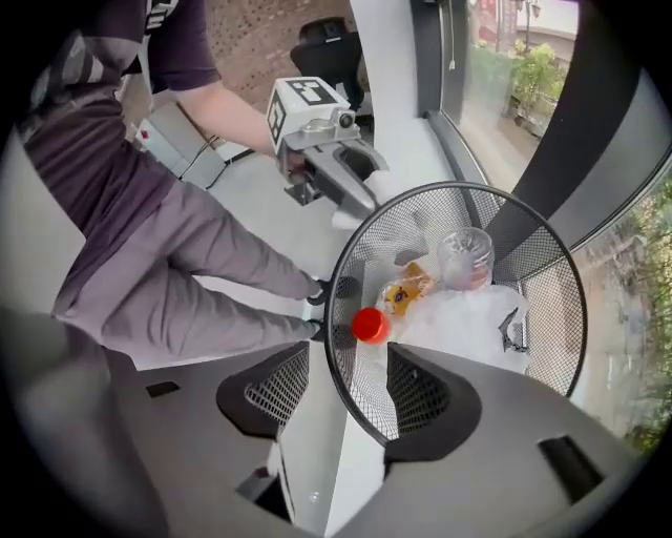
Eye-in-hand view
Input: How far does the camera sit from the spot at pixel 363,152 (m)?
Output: That's 0.157 meters.
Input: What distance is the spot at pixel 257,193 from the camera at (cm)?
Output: Approximately 121.3 centimeters.
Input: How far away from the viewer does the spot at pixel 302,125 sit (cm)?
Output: Looks like 13.0 centimeters.
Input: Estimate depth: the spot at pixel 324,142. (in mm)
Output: That's 142 millimeters.
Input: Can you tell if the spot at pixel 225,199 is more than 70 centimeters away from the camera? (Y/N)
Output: Y
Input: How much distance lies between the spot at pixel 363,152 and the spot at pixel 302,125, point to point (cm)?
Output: Straight line: 7.3 centimeters.
